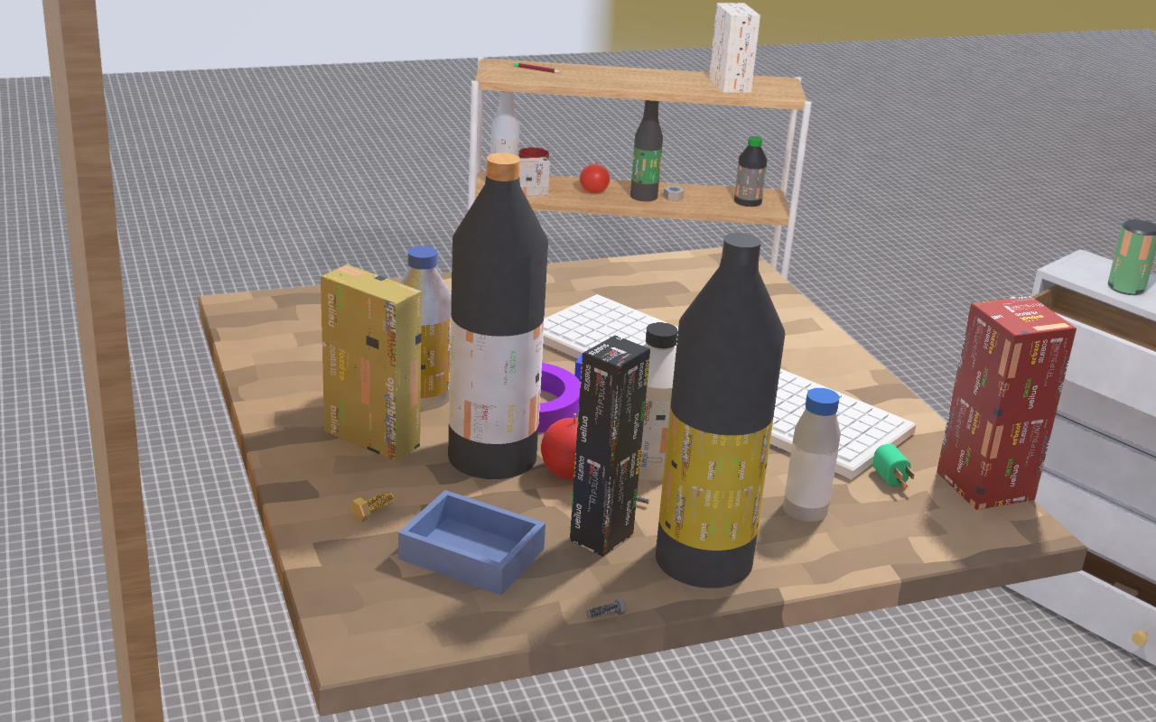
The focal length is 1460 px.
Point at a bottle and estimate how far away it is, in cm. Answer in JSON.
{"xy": [720, 423], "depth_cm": 119.7}
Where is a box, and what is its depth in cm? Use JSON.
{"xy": [1004, 401], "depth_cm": 135.6}
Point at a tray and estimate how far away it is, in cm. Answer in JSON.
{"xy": [471, 541], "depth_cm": 130.9}
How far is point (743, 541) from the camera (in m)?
1.262
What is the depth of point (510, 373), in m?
1.357
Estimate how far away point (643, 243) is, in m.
4.298
